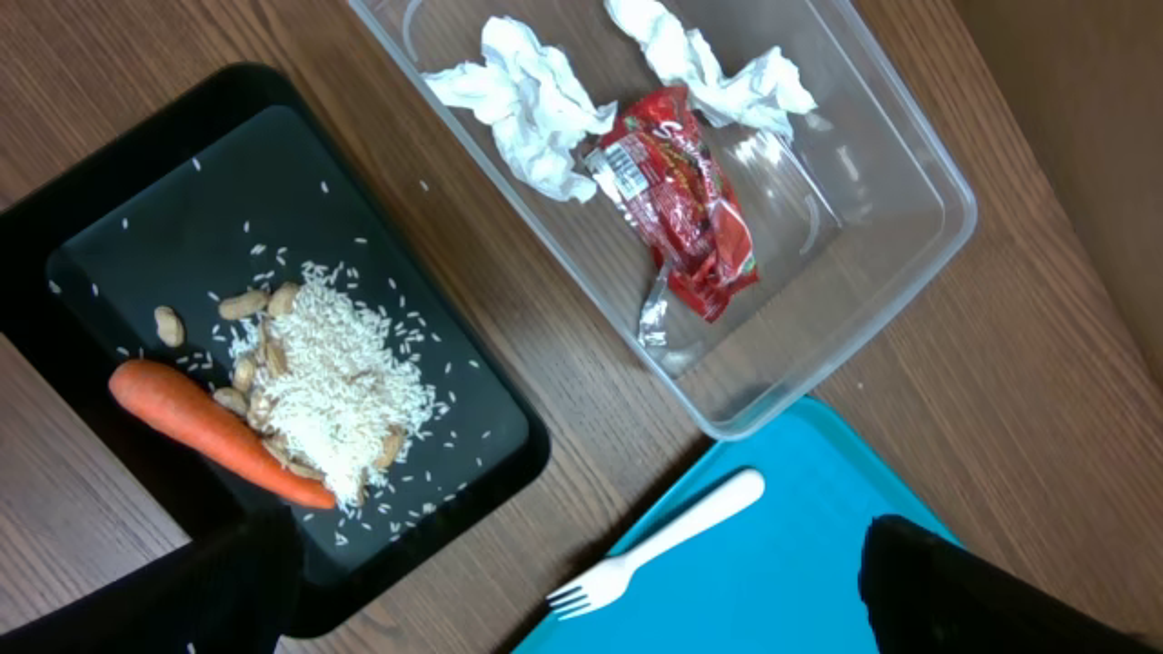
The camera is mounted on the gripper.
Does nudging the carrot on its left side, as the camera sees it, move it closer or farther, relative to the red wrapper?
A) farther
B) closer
B
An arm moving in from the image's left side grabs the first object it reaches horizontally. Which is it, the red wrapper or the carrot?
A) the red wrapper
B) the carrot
B
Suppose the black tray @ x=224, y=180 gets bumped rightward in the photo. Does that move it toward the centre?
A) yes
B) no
A
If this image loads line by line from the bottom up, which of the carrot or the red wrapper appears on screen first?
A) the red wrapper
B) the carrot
B
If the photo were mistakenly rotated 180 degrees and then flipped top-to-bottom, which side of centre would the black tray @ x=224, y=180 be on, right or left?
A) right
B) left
A
